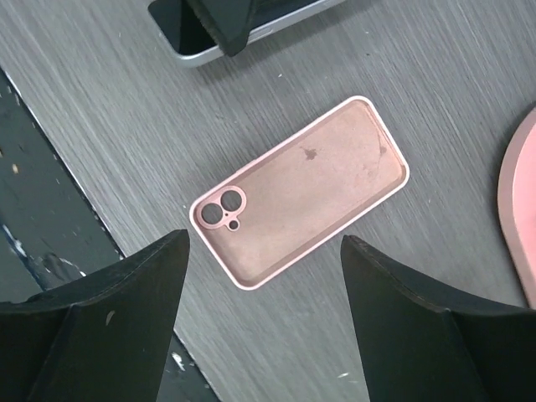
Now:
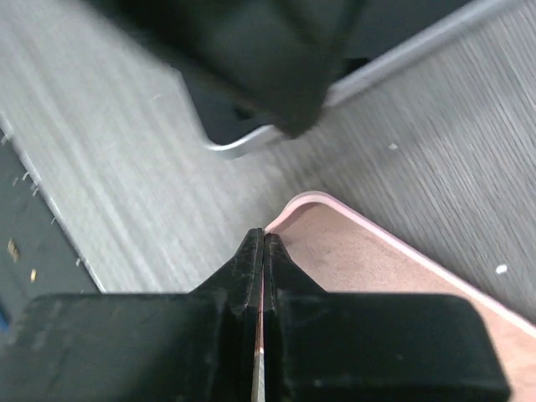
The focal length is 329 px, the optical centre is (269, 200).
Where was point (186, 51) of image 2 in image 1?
moved
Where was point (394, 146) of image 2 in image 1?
[281, 75]
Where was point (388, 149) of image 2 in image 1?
[277, 77]
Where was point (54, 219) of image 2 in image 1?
[34, 124]
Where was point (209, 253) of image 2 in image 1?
[159, 147]
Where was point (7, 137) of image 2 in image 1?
out of view
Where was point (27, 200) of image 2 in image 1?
[9, 109]
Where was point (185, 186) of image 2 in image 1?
[141, 99]
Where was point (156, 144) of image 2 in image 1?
[118, 69]
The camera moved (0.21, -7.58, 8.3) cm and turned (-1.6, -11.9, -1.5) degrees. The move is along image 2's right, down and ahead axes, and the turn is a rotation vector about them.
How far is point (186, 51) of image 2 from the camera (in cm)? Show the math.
Same point in image 1: it moved, so can't triangulate
Depth by eye ≈ 6.3 cm
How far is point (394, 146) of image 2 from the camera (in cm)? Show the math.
Same point in image 1: (281, 75)
Lens distortion: small
Corrected for the turn = (281, 75) rotated by (1.6, 11.9, 1.5) degrees = (355, 62)
Disparity in y = 62 − 146 = -84 px
Pixels from centre = 62 − 200 = -138 px
Depth = (focal length × move down − pixels from centre × move ahead) ÷ disparity = (329 × (-7.58) − (-138) × 8.3) ÷ (-84) = (-2493.82 − (-1145.4)) ÷ (-84) = -1348.42 ÷ (-84) = 16.1 cm
